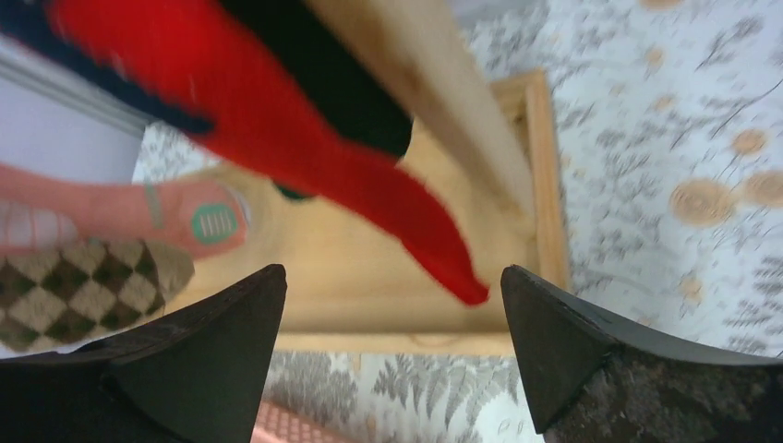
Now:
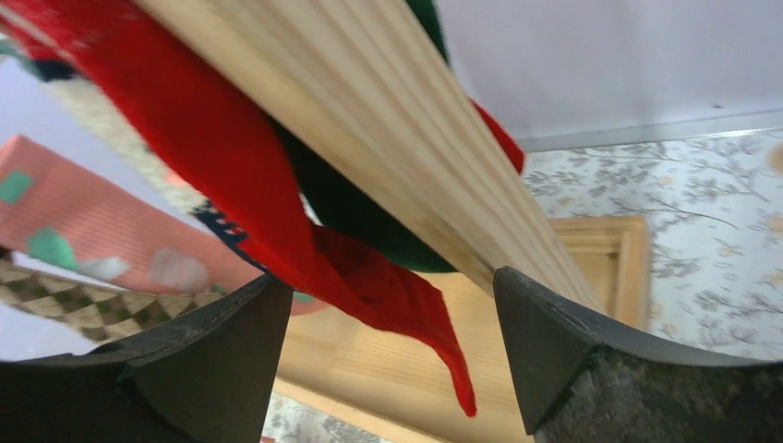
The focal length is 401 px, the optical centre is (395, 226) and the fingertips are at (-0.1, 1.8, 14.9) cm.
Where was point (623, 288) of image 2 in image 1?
[535, 141]
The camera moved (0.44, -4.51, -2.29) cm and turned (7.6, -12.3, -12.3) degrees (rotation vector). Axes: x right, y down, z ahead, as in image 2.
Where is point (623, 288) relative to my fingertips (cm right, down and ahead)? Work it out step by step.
In image 1: (535, 141)
Lens distortion: small
Corrected for the turn = (535, 141) rotated by (-7.6, 12.3, 12.3) degrees = (649, 233)
Shift in y = 233 - 288 = -55 px
Pixels from centre = 233 - 226 = 7 px
Depth = (focal length × move down - pixels from centre × move ahead) / shift = (401 × (-4.51) - 7 × (-2.29)) / (-55) = (-1808.51 - (-16.03)) / (-55) = -1792.48 / (-55) = 32.6 cm
Right of the camera ≈ 18.8 cm
Down from the camera ≈ 5.1 cm
Offset = (right, down, depth) - fingertips = (18.8, 5.1, 32.6) - (-0.1, 1.8, 14.9) = (18.9, 3.3, 17.7) cm
Between the fingers? no
